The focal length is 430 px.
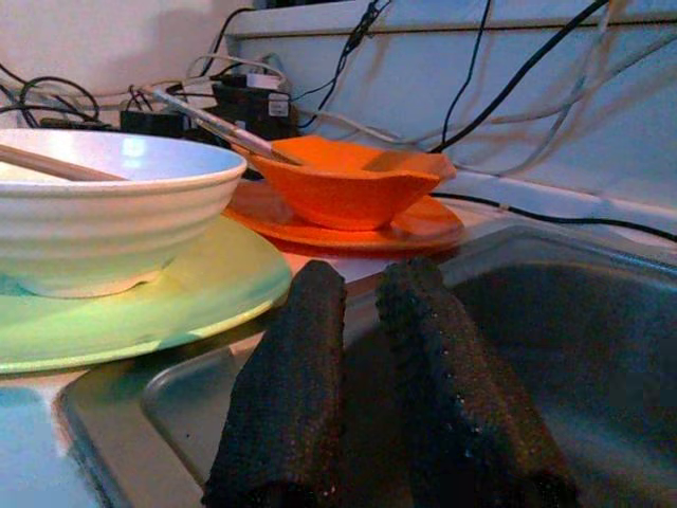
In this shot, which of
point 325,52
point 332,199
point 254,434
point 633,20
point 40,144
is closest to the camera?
point 254,434

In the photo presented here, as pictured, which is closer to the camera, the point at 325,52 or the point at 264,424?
the point at 264,424

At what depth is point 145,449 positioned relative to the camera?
123 millimetres

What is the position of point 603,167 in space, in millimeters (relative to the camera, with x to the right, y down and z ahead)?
(256, -77, 407)

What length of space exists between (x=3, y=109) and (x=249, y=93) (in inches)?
13.11

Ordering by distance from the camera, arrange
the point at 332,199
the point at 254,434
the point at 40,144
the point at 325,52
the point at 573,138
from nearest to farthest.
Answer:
the point at 254,434
the point at 40,144
the point at 332,199
the point at 573,138
the point at 325,52

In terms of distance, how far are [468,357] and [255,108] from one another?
24.63 inches

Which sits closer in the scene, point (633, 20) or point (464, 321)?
point (464, 321)

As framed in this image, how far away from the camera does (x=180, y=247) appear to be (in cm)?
19.6

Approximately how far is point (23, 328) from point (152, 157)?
127mm

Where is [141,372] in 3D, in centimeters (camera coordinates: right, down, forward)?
(-7.2, 4.5, 15.4)

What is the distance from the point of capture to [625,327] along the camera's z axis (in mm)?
296

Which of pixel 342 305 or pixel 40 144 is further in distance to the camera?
pixel 40 144

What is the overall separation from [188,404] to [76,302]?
0.079 meters

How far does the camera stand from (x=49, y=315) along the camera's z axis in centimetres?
17.0

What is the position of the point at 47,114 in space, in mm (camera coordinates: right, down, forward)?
(-423, -192, 613)

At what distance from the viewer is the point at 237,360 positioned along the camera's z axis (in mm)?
171

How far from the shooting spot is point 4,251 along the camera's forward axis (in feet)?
0.491

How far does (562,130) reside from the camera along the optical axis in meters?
0.424

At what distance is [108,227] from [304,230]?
0.178m

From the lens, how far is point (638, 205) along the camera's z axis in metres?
0.389

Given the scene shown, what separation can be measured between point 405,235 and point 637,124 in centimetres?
24.5

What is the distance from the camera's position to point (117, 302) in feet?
0.612
